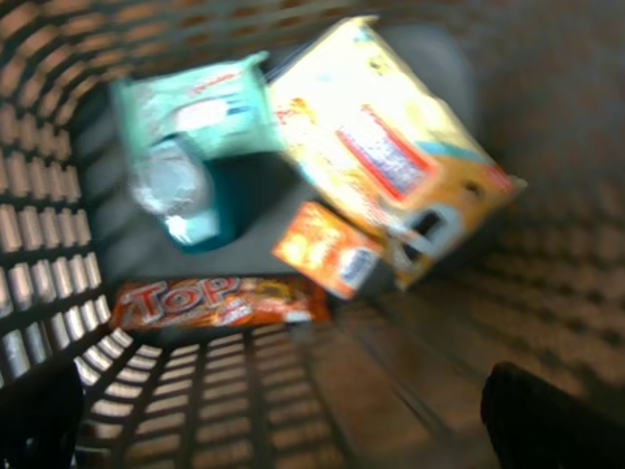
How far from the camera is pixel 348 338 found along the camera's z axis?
0.961 feet

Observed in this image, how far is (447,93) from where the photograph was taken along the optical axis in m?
0.399

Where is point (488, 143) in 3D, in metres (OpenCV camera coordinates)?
(0.160, -0.082, 0.397)

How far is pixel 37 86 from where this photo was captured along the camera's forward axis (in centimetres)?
27.8

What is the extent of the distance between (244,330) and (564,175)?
0.281 metres

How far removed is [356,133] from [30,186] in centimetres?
24.6

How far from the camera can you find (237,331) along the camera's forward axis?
35.1 cm

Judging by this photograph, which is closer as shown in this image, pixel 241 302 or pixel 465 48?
pixel 241 302

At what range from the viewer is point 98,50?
0.959 ft

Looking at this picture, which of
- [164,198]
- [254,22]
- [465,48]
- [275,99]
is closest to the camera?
[164,198]

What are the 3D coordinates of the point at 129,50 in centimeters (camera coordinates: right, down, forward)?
(-13.7, -13.8, 30.5)

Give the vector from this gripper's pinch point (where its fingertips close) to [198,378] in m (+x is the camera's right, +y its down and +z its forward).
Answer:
(-0.067, 0.061, 0.179)

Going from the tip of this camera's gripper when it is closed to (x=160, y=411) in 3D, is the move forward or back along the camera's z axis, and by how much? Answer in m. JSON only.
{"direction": "forward", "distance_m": 0.142}

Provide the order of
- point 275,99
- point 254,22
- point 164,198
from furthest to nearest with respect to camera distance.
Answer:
point 275,99, point 254,22, point 164,198

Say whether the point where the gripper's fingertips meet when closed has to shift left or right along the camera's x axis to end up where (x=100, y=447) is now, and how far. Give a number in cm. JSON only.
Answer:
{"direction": "left", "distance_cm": 10.1}

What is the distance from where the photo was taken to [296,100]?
0.355m

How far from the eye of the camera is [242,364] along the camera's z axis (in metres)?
0.284

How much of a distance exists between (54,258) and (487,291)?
1.008 ft

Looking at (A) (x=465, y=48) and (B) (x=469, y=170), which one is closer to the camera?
(B) (x=469, y=170)

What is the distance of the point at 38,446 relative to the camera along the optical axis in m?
0.080

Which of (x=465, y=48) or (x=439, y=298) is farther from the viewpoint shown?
(x=465, y=48)

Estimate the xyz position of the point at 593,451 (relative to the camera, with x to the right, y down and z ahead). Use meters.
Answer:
(0.042, 0.033, 0.066)

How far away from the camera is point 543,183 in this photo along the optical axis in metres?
0.360

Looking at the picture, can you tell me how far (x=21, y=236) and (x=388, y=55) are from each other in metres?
0.299

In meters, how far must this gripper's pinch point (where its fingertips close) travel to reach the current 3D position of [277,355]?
0.200

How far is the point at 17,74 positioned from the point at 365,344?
28.5 cm

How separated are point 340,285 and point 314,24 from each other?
8.54 inches
